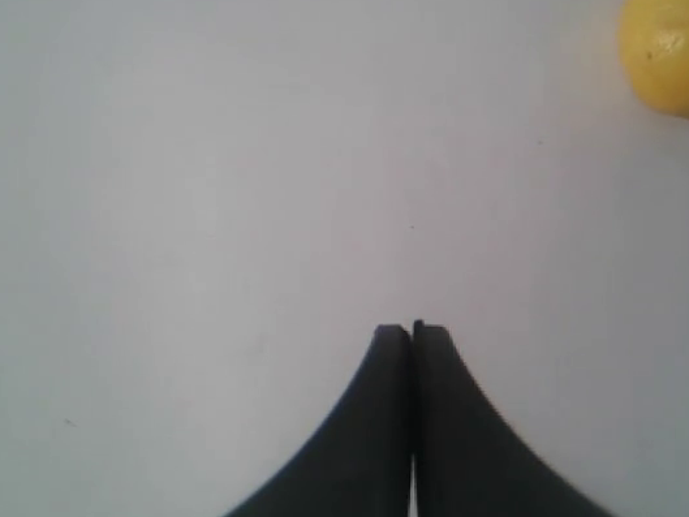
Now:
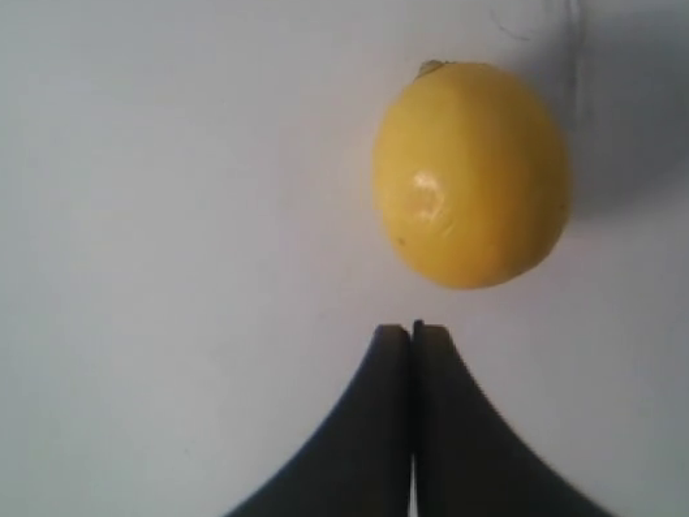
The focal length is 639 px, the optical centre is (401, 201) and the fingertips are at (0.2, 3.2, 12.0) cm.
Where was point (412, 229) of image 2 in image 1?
[661, 48]
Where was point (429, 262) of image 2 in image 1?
[668, 79]
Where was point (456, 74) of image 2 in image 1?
out of view
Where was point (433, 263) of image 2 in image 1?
[673, 79]
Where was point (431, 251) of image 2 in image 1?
[677, 67]
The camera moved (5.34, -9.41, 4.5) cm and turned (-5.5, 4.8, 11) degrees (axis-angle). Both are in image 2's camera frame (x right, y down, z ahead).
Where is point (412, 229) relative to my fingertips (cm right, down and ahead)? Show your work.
In image 1: (661, 48)
Lens distortion: small
Without the rotation = (661, 48) rotated by (5.5, -4.8, -11) degrees = (568, -55)
Parallax in y = -55 - 229 = -284 px
Pixels from centre = -55 - 201 = -256 px
Depth = (focal length · move down - pixels from centre · move ahead) / parallax = (639 · (-9.41) - (-256) · 4.5) / (-284) = (-6012.99 - (-1152)) / (-284) = -4860.99 / (-284) = 17.1 cm
Right of the camera = (x - centre x) · depth / focal length = (412 - 401) · 17.1 / 639 = 0.3 cm
Down from the camera = (y - centre y) · depth / focal length = (229 - 201) · 17.1 / 639 = 0.7 cm
From the fingertips = (right, down, depth) - fingertips = (0.3, 0.7, 17.1) - (0.2, 3.2, 12.0) = (0.1, -2.5, 5.1) cm
Between the fingers? no
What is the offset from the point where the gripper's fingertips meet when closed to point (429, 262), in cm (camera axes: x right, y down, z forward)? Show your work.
In image 1: (668, 79)
Lens distortion: small
Without the rotation = (668, 79) rotated by (5.5, -4.8, -11) degrees = (580, -25)
Parallax in y = -25 - 262 = -287 px
Pixels from centre = -25 - 201 = -226 px
Depth = (focal length · move down - pixels from centre · move ahead) / parallax = (639 · (-9.41) - (-226) · 4.5) / (-287) = (-6012.99 - (-1017)) / (-287) = -4995.99 / (-287) = 17.4 cm
Right of the camera = (x - centre x) · depth / focal length = (429 - 401) · 17.4 / 639 = 0.8 cm
Down from the camera = (y - centre y) · depth / focal length = (262 - 201) · 17.4 / 639 = 1.7 cm
From the fingertips = (right, down, depth) - fingertips = (0.8, 1.7, 17.4) - (0.2, 3.2, 12.0) = (0.6, -1.5, 5.4) cm
Between the fingers? no
